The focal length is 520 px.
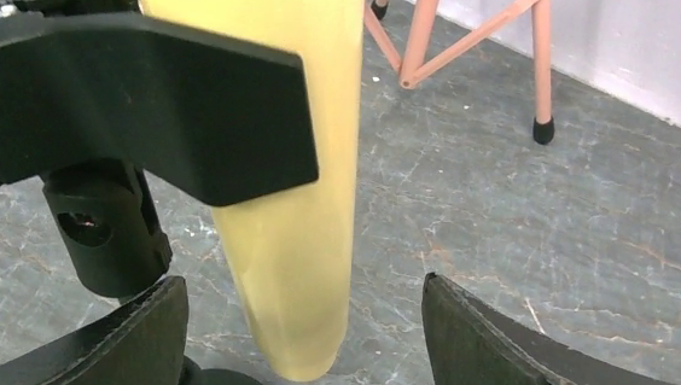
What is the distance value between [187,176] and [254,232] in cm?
2.6

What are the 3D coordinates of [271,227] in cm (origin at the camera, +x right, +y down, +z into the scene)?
(-1.5, 0.8, 11.3)

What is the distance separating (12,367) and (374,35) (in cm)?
43.3

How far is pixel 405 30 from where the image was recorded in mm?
624

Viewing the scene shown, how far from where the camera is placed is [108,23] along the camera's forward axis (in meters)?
0.074

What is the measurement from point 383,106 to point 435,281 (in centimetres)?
41.5

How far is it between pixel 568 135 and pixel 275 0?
0.518 m

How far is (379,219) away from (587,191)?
20.0cm

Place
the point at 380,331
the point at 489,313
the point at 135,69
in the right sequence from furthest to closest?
the point at 380,331 → the point at 489,313 → the point at 135,69

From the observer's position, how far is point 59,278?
38.4cm

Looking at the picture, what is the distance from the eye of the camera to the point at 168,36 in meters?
0.073

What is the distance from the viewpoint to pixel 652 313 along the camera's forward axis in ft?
1.369

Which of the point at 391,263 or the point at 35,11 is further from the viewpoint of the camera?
the point at 391,263

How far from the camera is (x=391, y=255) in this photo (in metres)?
0.427

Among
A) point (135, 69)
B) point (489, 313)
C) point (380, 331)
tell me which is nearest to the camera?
point (135, 69)

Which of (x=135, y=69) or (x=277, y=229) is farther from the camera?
(x=277, y=229)

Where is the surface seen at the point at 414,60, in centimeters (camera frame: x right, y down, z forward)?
(6.9, -12.3, 50.5)

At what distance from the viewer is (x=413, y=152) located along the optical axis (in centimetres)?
50.1

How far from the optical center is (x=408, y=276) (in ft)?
1.364

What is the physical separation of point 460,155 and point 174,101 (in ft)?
1.469

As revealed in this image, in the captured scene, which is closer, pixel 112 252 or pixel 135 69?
pixel 135 69

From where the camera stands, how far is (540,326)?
1.312 ft

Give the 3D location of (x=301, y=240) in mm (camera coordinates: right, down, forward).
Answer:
(-9, 11, 118)
